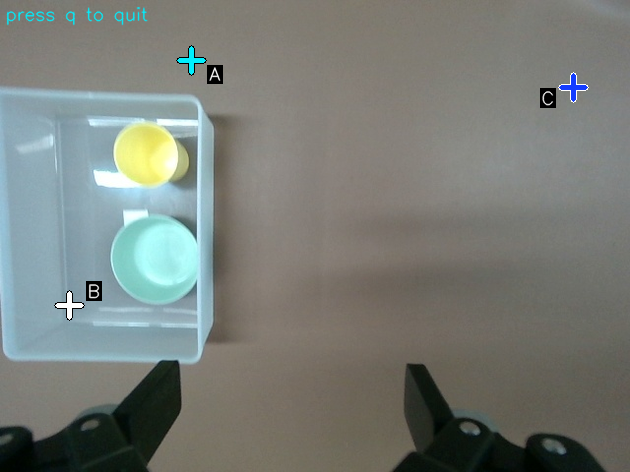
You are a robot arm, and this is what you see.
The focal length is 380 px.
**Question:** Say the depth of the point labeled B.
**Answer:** 21.9 in

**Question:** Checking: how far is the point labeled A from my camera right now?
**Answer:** 20.7 in

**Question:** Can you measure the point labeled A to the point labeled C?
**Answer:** 21.6 in

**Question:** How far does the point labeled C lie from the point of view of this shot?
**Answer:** 21.7 in

